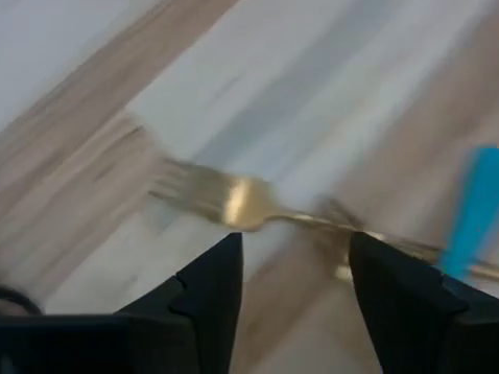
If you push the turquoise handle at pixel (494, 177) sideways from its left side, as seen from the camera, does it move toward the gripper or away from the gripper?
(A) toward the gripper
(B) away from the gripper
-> (B)
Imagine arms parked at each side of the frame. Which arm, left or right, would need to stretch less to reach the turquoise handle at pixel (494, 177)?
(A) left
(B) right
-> (B)
